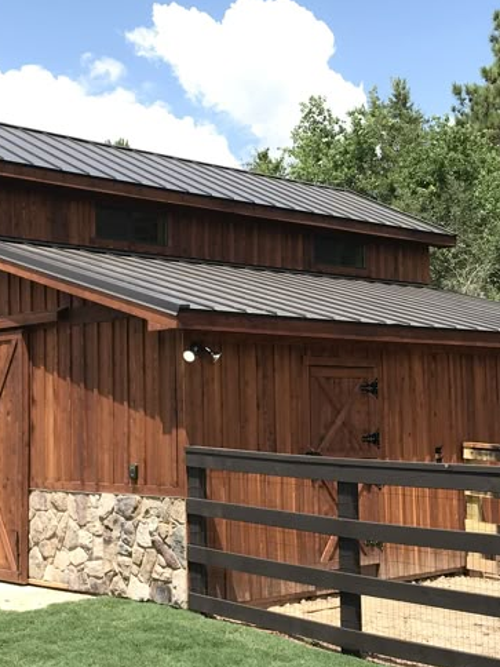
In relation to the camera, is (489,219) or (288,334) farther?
(489,219)

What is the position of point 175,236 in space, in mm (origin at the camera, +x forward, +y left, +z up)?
(14383, 1074, 1393)

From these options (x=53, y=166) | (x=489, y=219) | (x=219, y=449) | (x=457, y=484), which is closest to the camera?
(x=457, y=484)

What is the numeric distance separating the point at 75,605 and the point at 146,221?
21.0ft

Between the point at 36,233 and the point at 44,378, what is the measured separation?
2617 mm

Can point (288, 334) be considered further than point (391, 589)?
Yes

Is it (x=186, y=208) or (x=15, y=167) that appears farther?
(x=186, y=208)

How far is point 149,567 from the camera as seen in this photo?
9495mm

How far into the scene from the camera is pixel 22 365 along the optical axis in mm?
11230

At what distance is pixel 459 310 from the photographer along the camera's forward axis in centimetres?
1440

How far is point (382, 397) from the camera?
1157 cm

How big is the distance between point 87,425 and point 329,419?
2.61 metres

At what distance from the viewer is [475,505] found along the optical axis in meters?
13.6

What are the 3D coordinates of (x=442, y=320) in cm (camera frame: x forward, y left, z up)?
(1264, -238, 16)

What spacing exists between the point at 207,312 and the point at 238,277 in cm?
395

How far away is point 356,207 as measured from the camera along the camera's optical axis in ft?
59.6

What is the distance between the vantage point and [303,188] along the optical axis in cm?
1887

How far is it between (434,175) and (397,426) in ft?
73.6

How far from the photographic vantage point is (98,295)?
9635mm

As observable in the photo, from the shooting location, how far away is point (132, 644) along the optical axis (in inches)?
303

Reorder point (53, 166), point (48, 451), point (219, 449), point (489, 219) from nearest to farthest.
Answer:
point (219, 449)
point (48, 451)
point (53, 166)
point (489, 219)

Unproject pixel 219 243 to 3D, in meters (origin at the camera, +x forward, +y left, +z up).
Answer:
(14.97, 0.46, 1.34)

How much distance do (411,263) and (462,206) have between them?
14.7 meters
